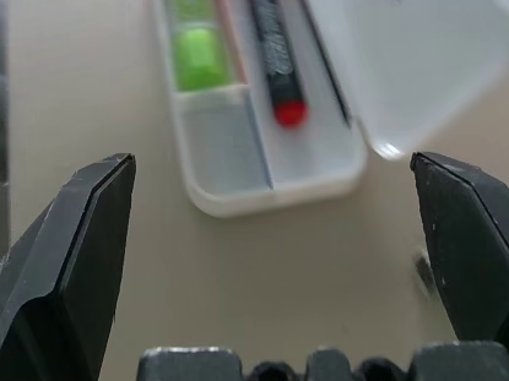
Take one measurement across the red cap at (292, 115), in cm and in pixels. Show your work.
True size ≈ 1.5 cm
Opposite edges: (275, 115), (306, 115)
Size in pixels = 306 - 275 = 31 px
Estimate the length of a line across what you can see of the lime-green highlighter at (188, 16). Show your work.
True size ≈ 2.6 cm
Opposite edges: (172, 20), (215, 12)
Size in pixels = √((215 - 172)² + (20 - 12)²) = 44 px
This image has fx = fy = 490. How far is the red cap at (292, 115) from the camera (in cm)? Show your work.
Depth = focal length · true size / size in pixels = 490 · 1.5 / 31 = 23.7 cm
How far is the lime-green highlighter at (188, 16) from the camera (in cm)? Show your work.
Depth = focal length · true size / size in pixels = 490 · 2.6 / 44 = 29.0 cm
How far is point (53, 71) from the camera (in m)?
0.271
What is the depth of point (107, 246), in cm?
9.8
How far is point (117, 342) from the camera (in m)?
0.201
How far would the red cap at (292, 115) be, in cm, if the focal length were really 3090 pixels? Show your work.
Depth = focal length · true size / size in pixels = 3090 · 1.5 / 31 = 149.5 cm
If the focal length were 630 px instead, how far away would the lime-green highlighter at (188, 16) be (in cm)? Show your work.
Depth = focal length · true size / size in pixels = 630 · 2.6 / 44 = 37.2 cm
